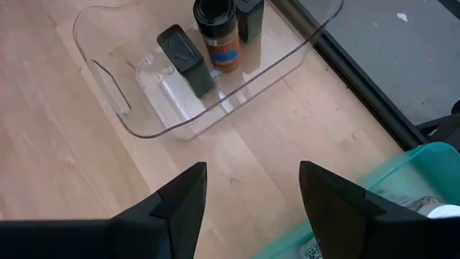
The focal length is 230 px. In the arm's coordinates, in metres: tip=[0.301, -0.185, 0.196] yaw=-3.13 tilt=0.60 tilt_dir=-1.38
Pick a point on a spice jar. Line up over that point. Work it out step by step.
Spice jar: pixel (214, 11)
Going straight down, the gripper lands at: (258, 180)
Gap right in the picture ≈ -0.038 m
Gap up in the picture ≈ 0.161 m
Picture right, in the arm's axes = (cos(yaw), sin(yaw)) = (cos(-3.13), sin(-3.13)) = (-1.000, -0.012)
Picture up, in the arm's axes = (-sin(yaw), cos(yaw)) = (0.012, -1.000)
Move = gap right × picture right + gap up × picture up = -0.038 × (-1.000, -0.012) + 0.161 × (0.012, -1.000) = (0.040, -0.161) m
Goal = tip + move = (0.301, -0.185) + (0.040, -0.161) = (0.341, -0.346) m
Distance to move = √(0.040² + (-0.161)²) = 0.166 m
Already lined up (within 0.02 m)? 0.166 ≥ 0.02, so no
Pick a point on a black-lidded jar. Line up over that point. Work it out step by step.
Black-lidded jar: pixel (248, 29)
Going straight down, the gripper lands at: (258, 180)
Gap right in the picture ≈ -0.007 m
Gap up in the picture ≈ 0.183 m
Picture right, in the arm's axes = (cos(yaw), sin(yaw)) = (cos(-3.13), sin(-3.13)) = (-1.000, -0.012)
Picture up, in the arm's axes = (-sin(yaw), cos(yaw)) = (0.012, -1.000)
Move = gap right × picture right + gap up × picture up = -0.007 × (-1.000, -0.012) + 0.183 × (0.012, -1.000) = (0.009, -0.183) m
Goal = tip + move = (0.301, -0.185) + (0.009, -0.183) = (0.310, -0.368) m
Distance to move = √(0.009² + (-0.183)²) = 0.183 m
Already lined up (within 0.02 m)? 0.183 ≥ 0.02, so no
